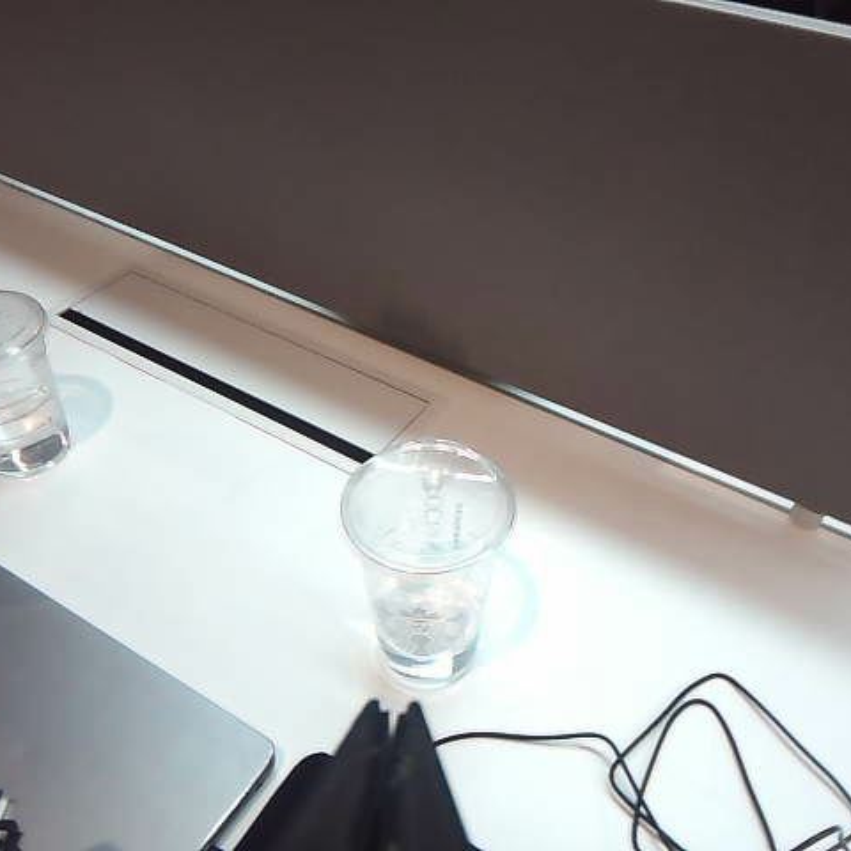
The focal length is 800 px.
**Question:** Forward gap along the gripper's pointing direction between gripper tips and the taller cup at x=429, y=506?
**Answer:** Approx. 28.9cm.

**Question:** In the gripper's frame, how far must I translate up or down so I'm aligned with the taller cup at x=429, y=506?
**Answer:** 18.7cm down.

